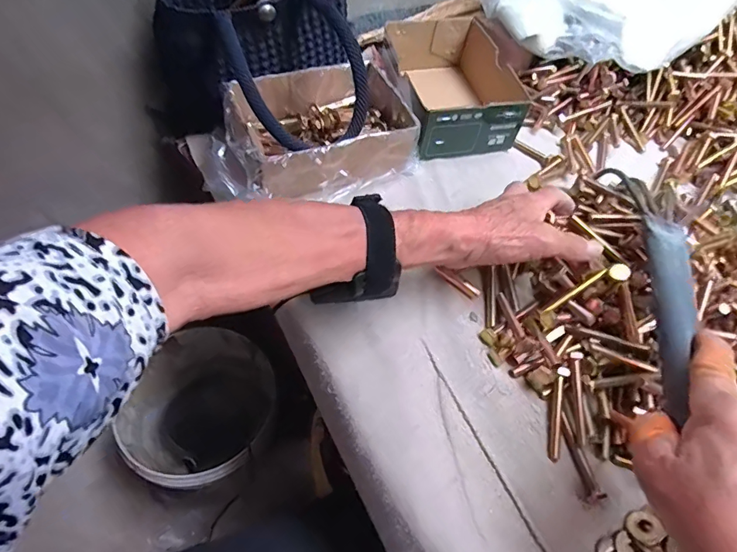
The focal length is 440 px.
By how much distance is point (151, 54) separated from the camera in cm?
44.7

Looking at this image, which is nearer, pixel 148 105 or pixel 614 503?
pixel 614 503

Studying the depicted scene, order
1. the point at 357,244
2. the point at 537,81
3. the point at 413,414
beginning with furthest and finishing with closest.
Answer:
the point at 537,81 → the point at 413,414 → the point at 357,244

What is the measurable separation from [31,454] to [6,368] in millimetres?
30

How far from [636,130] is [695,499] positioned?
0.489 meters

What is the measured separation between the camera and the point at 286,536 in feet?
1.386

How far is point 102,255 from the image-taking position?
19.1cm

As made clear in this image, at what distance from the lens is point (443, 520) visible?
28.7cm

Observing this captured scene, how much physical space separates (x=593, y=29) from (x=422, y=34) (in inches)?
7.70

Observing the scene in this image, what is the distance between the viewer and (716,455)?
0.202 m

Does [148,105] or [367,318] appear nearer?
[367,318]

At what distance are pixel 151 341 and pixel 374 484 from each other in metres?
0.191

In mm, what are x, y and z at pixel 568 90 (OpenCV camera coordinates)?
(245, -226, 542)

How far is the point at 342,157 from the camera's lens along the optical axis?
417mm

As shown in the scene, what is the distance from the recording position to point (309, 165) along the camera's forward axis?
404 mm

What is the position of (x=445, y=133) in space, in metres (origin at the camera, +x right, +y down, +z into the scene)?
(0.082, -0.153, 0.476)

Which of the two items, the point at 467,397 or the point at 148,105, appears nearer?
the point at 467,397

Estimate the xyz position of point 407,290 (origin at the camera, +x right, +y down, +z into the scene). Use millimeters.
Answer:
(34, 13, 382)

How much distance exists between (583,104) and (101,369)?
0.576 metres

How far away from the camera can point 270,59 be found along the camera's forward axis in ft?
1.456

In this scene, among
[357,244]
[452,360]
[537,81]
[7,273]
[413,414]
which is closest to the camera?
[7,273]

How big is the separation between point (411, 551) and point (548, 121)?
1.597 feet

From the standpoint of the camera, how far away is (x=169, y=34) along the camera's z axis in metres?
0.417
